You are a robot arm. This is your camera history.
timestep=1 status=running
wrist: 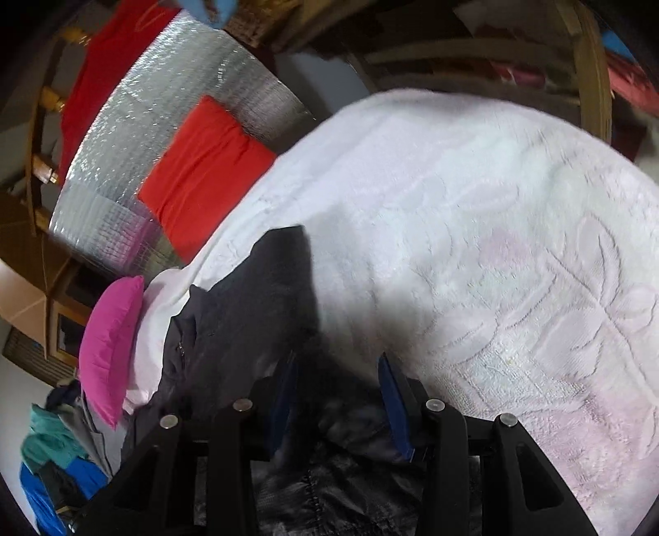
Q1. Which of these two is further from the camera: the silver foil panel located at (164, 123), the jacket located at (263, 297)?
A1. The silver foil panel

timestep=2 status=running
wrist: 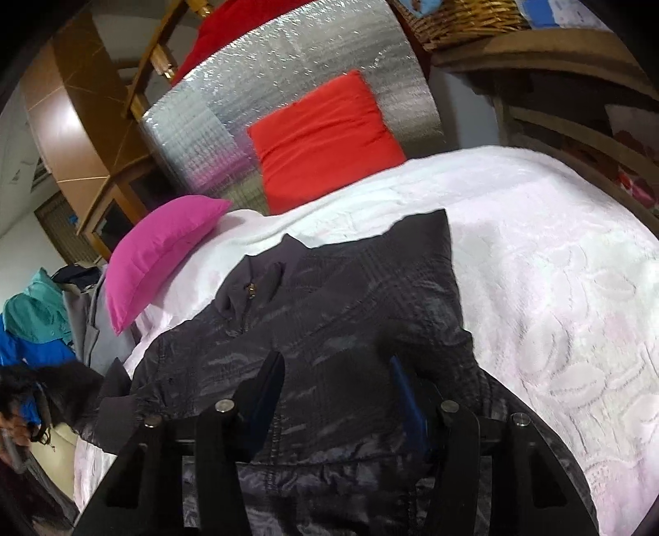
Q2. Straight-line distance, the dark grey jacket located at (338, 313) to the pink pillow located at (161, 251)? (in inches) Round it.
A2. 17 inches

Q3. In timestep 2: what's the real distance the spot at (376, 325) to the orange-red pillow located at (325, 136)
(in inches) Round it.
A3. 23 inches

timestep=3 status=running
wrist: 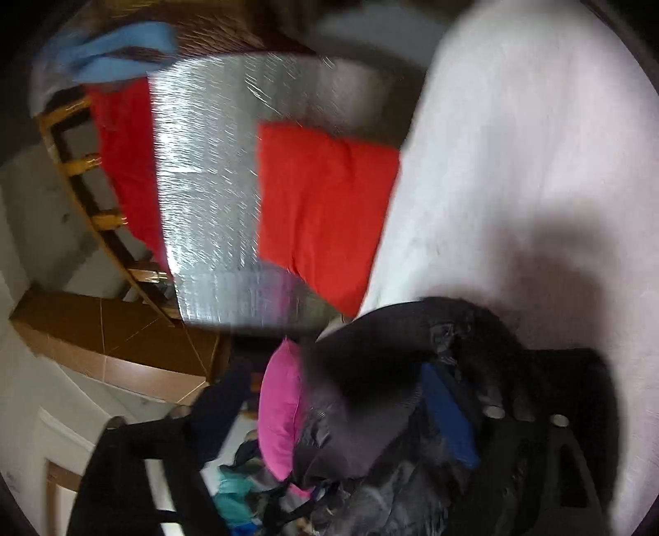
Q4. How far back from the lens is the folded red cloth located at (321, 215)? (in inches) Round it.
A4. 20 inches

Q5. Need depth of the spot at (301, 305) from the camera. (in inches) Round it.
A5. 36 inches

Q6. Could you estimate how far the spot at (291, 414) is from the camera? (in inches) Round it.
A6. 19 inches

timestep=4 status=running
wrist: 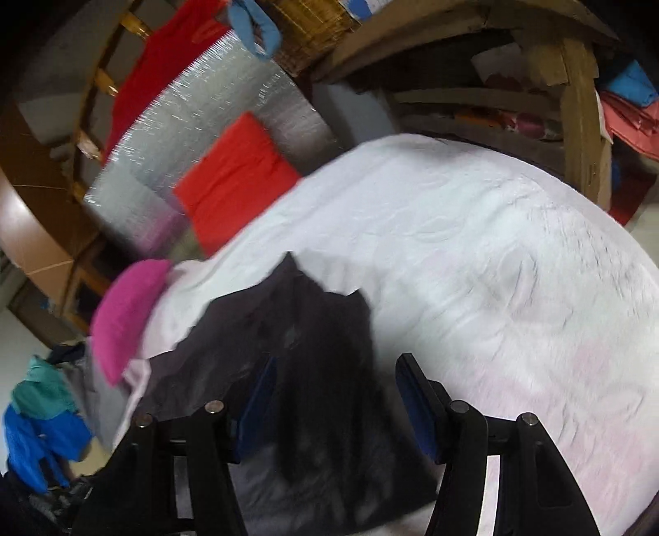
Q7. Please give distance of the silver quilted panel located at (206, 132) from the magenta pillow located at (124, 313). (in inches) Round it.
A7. 27 inches

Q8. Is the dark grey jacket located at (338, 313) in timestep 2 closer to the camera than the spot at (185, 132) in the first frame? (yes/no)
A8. Yes

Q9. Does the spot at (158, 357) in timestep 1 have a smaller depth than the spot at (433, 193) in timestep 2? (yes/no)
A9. No

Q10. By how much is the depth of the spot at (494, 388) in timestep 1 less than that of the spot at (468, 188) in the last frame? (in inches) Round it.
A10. 6 inches

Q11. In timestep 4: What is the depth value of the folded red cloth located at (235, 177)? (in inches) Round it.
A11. 28 inches

